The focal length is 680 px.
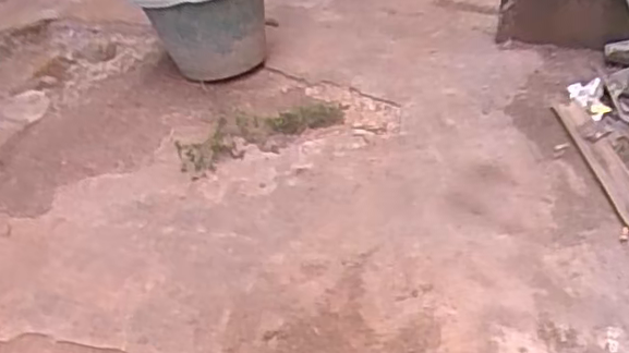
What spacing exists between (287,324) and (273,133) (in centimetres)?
44.2

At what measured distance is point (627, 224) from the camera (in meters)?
0.942

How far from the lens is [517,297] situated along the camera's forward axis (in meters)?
0.879

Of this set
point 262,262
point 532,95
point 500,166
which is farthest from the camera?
point 532,95

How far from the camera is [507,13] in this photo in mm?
1382

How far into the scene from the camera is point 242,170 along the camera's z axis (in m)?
1.166

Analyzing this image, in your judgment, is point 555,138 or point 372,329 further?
point 555,138

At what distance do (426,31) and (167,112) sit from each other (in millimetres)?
588

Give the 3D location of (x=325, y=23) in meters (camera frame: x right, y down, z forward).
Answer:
(0.027, -0.353, 1.578)

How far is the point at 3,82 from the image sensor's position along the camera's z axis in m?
1.470

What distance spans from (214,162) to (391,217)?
32.8 cm

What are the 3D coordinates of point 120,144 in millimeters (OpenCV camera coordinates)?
(-338, -57, 1247)

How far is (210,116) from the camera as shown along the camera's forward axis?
127.8cm

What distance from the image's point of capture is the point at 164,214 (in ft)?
3.562

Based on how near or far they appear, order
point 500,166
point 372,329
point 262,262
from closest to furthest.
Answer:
point 372,329 → point 262,262 → point 500,166

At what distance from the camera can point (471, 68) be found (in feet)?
4.390

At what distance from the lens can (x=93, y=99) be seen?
135.5 centimetres

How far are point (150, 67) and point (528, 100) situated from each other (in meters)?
0.769

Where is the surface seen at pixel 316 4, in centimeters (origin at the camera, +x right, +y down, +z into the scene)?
(0.7, -41.4, 165.6)

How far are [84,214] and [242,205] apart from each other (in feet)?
0.800

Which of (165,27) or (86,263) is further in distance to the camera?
(165,27)

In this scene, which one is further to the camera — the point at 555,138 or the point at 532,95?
the point at 532,95

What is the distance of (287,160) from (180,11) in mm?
355
